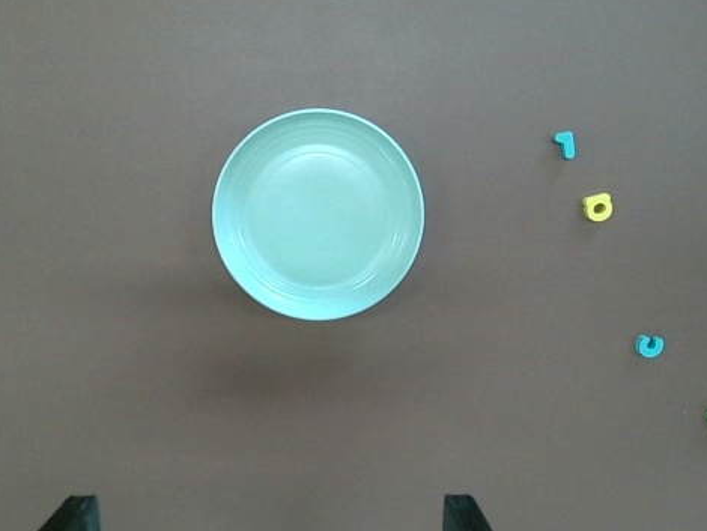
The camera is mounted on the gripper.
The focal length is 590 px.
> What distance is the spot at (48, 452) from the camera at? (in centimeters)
The camera is 59.1 cm from the spot at (48, 452).
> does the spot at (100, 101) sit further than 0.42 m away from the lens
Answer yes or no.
Yes.
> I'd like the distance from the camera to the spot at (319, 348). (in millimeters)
Its depth is about 593 mm.
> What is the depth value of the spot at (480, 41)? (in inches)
21.7 in, roughly.
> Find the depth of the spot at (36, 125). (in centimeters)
Roughly 53.1 cm from the viewpoint.
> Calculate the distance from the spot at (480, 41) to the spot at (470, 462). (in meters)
Close to 0.425 m.
